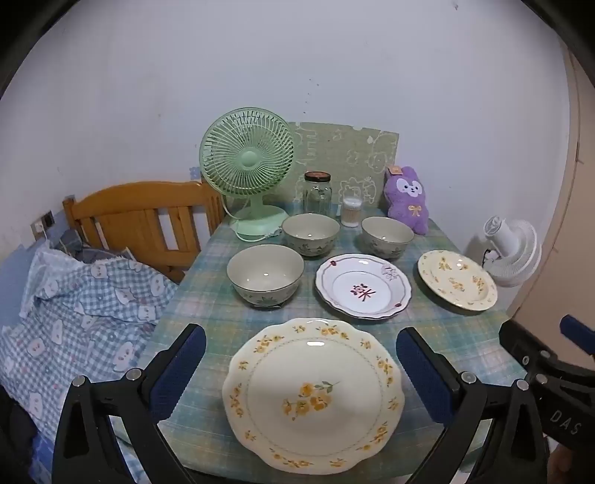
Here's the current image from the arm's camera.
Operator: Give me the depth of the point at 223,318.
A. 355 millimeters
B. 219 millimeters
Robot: A
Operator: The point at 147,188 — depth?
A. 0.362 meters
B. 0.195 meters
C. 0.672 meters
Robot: C
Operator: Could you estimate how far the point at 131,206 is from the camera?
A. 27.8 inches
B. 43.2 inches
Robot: A
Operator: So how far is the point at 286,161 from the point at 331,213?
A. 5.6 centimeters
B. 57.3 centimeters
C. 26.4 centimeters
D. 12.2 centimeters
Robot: C
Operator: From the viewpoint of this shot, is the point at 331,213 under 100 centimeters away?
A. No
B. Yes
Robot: B
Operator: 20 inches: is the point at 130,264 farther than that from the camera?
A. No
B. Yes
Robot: B
